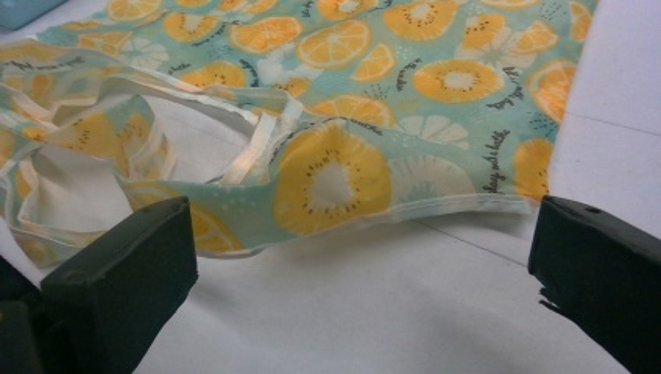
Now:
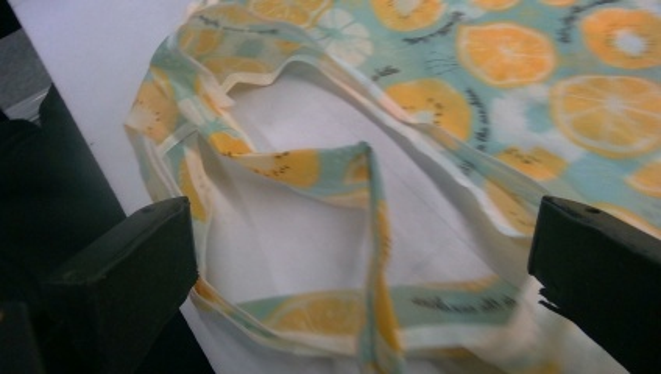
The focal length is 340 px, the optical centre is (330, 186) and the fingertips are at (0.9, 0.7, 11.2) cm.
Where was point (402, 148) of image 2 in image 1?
[197, 109]
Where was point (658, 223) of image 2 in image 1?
[373, 95]
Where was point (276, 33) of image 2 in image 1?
[83, 61]
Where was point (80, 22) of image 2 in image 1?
out of view
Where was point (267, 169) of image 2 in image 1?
[73, 139]
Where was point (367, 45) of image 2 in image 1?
[163, 55]
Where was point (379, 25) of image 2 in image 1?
[174, 42]
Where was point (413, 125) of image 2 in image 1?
[203, 92]
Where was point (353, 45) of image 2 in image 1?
[150, 57]
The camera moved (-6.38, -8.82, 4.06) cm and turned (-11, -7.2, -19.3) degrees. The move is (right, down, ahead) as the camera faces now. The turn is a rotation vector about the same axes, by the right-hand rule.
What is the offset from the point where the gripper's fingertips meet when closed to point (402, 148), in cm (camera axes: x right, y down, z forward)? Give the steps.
Same point in image 1: (197, 109)
Lens distortion: small
Corrected for the turn = (197, 109) rotated by (11, 7.2, 19.3) degrees = (280, 6)
Shift in y = 6 - 148 = -142 px
Pixels from centre = 6 - 186 = -180 px
Depth = (focal length * move down - pixels from centre * move ahead) / shift = (340 * (-8.82) - (-180) * 4.06) / (-142) = (-2998.8 - (-730.8)) / (-142) = -2268 / (-142) = 16.0 cm
Right of the camera = (x - centre x) * depth / focal length = (402 - 330) * 16.0 / 340 = 3.4 cm
Down from the camera = (y - centre y) * depth / focal length = (148 - 186) * 16.0 / 340 = -1.8 cm
From the fingertips = (right, down, depth) - fingertips = (3.4, -1.8, 16.0) - (0.9, 0.7, 11.2) = (2.5, -2.5, 4.8) cm
Between the fingers? no
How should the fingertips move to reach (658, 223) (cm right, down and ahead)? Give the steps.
Same point in image 1: (373, 95)
Lens distortion: small
Corrected for the turn = (373, 95) rotated by (11, 7.2, 19.3) degrees = (464, 47)
Shift in x = 464 - 658 = -194 px
Pixels from centre = 464 - 330 = 134 px
Depth = (focal length * move right - pixels from centre * move ahead) / shift = (340 * (-6.38) - 134 * 4.06) / (-194) = (-2169.2 - 544.04) / (-194) = -2713.24 / (-194) = 14.0 cm
Right of the camera ~ 13.7 cm
Down from the camera ~ 1.5 cm
From the fingertips = (right, down, depth) - fingertips = (13.7, 1.5, 14.0) - (0.9, 0.7, 11.2) = (12.8, 0.8, 2.8) cm
Between the fingers? no
